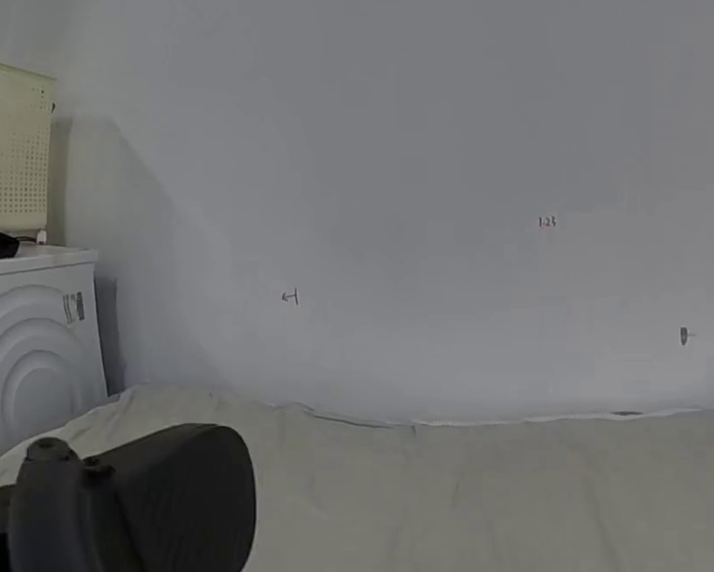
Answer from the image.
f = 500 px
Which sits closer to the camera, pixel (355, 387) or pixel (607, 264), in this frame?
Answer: pixel (607, 264)
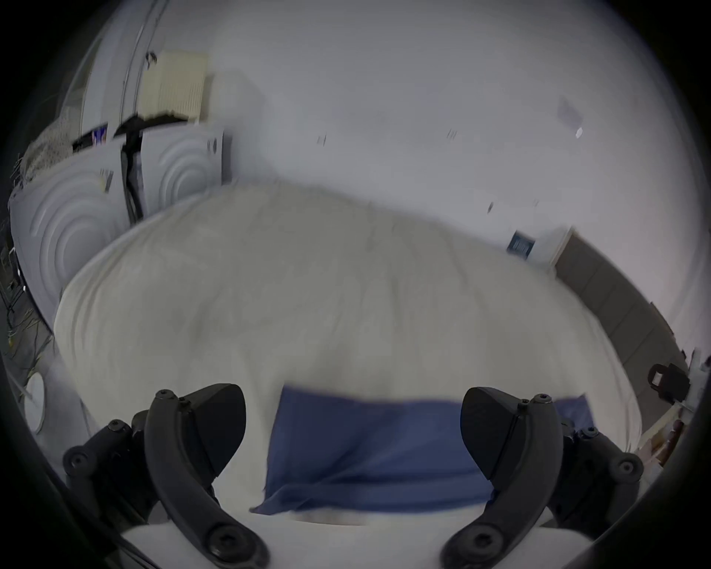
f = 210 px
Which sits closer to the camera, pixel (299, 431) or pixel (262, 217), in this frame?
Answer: pixel (299, 431)
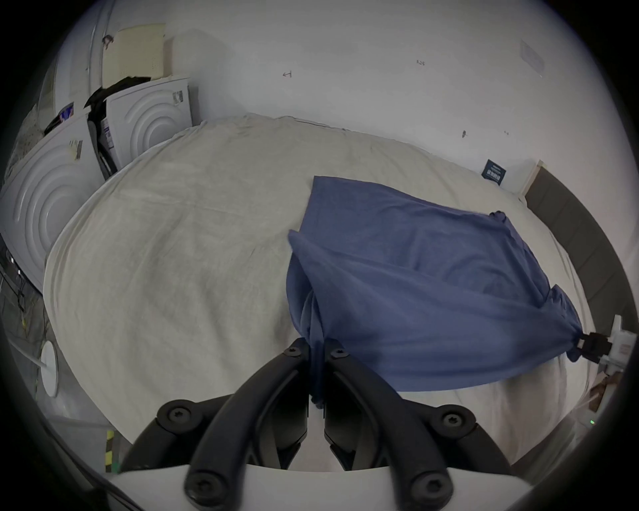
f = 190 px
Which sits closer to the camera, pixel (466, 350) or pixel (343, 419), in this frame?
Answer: pixel (343, 419)
